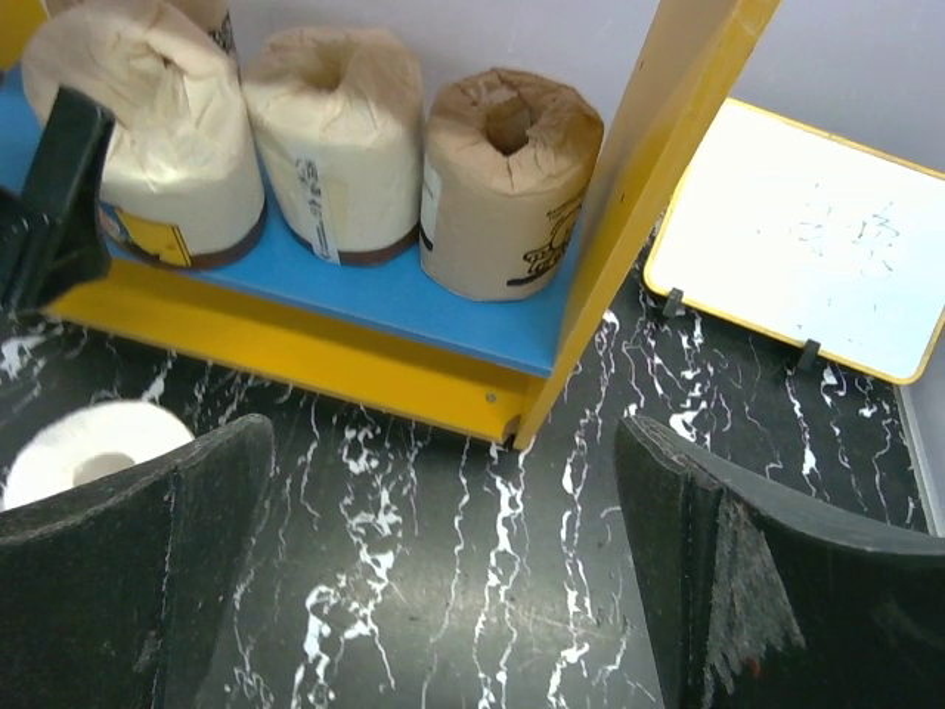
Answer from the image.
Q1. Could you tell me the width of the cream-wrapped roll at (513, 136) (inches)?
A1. 3.8 in

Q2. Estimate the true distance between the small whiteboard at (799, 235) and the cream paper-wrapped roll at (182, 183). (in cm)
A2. 56.0 cm

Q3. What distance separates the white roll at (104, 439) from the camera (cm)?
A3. 37.5 cm

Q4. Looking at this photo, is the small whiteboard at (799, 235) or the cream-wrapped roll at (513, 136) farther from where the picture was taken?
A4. The small whiteboard

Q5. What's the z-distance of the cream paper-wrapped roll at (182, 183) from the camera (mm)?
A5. 303 mm

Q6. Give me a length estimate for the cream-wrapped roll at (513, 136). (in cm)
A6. 14.7 cm

